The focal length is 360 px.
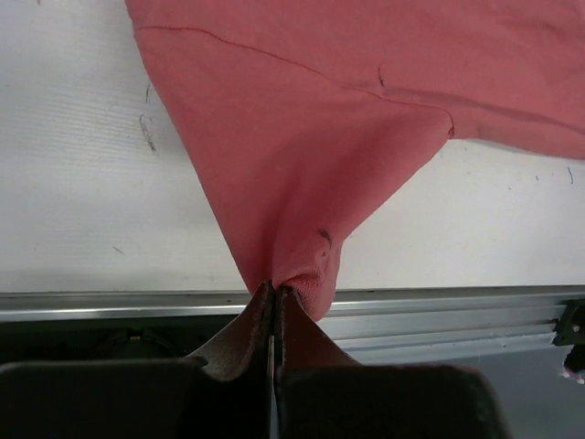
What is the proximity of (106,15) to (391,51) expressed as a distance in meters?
0.177

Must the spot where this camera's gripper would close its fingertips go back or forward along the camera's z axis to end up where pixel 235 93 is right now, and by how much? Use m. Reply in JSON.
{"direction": "forward", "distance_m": 0.073}

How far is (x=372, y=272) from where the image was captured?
13.21 inches

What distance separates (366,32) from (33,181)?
23.2 cm

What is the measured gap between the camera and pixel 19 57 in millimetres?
192

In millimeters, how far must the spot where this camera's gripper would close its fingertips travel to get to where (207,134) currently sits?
118

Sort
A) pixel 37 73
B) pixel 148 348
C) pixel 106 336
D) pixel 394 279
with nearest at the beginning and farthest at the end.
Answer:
pixel 148 348, pixel 37 73, pixel 106 336, pixel 394 279

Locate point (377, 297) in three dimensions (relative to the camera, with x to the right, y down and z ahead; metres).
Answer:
(0.079, 0.074, 0.352)

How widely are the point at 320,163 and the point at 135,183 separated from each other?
0.125 metres

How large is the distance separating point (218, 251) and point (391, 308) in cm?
19.2

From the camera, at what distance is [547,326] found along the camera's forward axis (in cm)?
46.8

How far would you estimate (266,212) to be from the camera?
21.7 cm

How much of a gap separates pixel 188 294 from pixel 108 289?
0.059 meters

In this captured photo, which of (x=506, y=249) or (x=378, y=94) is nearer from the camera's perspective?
(x=378, y=94)

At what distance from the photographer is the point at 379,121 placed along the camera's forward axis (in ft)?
0.846

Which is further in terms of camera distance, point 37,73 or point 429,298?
point 429,298

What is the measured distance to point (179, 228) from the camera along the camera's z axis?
261 mm

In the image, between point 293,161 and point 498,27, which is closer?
point 293,161

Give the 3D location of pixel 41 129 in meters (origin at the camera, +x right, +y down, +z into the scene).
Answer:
(-0.152, -0.055, 0.208)

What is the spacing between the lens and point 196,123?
0.219m

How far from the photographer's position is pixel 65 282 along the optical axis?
253mm

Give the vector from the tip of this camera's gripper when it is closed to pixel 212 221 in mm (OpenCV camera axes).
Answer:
(-56, -25, 118)

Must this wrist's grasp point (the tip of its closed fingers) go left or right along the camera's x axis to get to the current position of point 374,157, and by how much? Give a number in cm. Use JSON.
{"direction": "right", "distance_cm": 6.3}

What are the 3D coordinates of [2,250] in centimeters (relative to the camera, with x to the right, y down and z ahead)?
(-19.4, 1.8, 23.1)

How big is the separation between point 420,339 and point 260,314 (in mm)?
345

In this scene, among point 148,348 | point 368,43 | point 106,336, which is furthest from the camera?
point 106,336

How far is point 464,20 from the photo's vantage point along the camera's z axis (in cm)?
25.1
